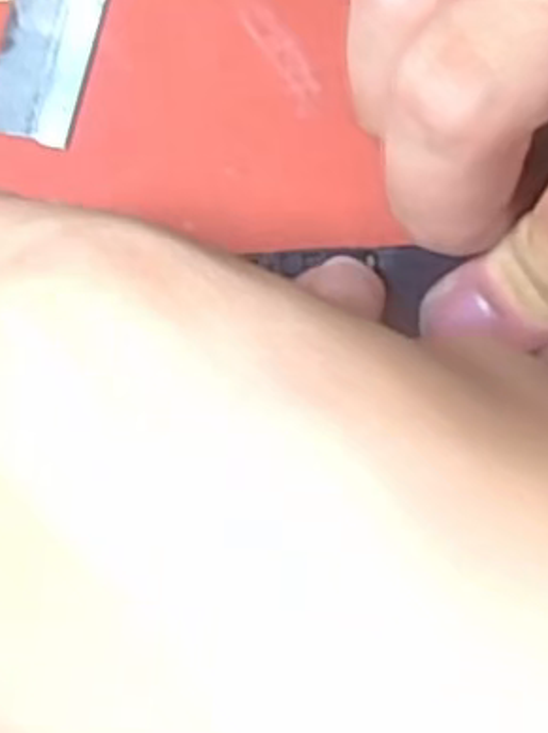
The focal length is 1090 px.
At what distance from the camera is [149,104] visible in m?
0.211

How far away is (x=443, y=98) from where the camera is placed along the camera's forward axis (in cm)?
14.9

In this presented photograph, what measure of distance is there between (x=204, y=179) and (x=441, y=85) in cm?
7.1

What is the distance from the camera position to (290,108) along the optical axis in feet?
0.699

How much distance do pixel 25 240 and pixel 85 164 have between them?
9.1 centimetres

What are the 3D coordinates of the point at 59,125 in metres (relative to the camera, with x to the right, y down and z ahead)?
(-0.042, -0.047, 0.209)

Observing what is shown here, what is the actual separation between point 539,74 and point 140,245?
0.065 metres

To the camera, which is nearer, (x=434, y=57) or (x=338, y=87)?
(x=434, y=57)

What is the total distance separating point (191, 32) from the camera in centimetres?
21.5

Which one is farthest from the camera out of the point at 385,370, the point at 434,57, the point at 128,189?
the point at 128,189

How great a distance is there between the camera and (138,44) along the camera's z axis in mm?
213

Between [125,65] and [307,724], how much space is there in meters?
0.147

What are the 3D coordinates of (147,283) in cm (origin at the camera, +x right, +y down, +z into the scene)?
(-1.3, -0.9, 11.2)

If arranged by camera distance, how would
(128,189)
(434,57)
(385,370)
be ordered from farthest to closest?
(128,189) → (434,57) → (385,370)

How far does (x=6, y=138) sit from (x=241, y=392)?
123 millimetres

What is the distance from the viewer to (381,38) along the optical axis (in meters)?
0.162

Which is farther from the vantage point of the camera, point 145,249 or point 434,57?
point 434,57

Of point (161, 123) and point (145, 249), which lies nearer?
point (145, 249)

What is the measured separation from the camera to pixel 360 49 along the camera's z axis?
0.168 meters

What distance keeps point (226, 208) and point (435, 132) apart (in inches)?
2.50

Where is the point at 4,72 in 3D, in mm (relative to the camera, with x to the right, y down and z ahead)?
(-54, -59, 210)

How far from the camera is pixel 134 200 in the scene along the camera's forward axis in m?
0.207

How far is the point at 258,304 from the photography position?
0.370 feet
